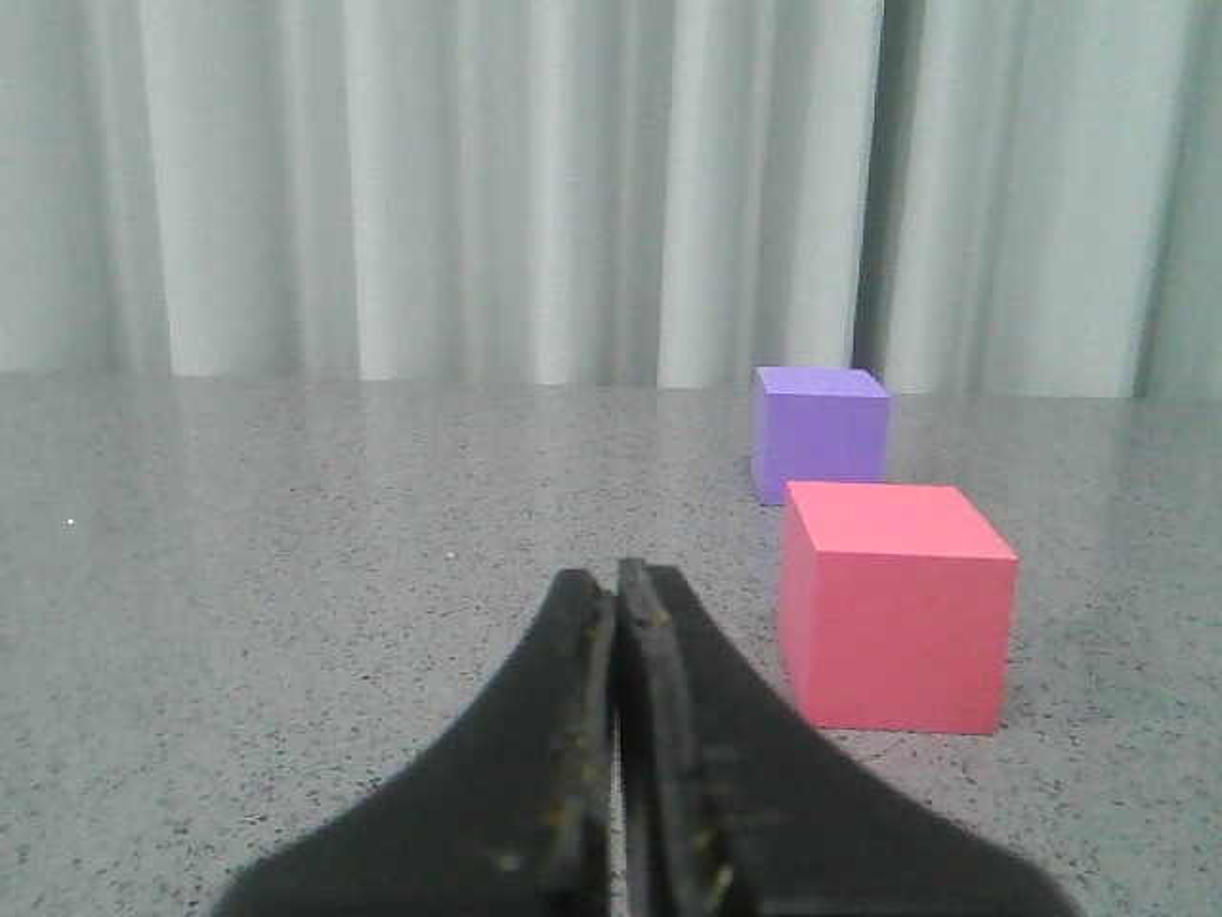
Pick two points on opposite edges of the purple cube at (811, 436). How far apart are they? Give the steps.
Physical span ≈ 6.5 cm
Edge pixels: (755, 436), (886, 436)
Span in the image = 886 - 755 = 131 px
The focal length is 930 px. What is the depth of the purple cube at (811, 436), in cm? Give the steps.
Depth = focal length × physical span / span in the image = 930 × 6.5 / 131 = 46.1 cm
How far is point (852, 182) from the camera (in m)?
0.675
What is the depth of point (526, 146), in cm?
68.9
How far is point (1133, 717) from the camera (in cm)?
30.6
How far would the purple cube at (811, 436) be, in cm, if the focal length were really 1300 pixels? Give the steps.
Depth = focal length × physical span / span in the image = 1300 × 6.5 / 131 = 64.5 cm
